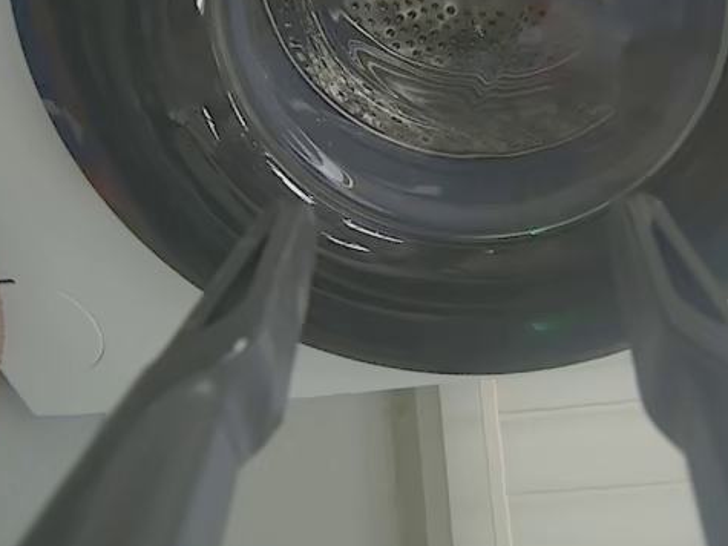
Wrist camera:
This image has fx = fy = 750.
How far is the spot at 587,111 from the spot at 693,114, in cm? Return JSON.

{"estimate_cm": 7.2}

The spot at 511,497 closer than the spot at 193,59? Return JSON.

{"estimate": false}

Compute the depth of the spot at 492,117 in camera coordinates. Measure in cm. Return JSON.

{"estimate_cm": 51.6}

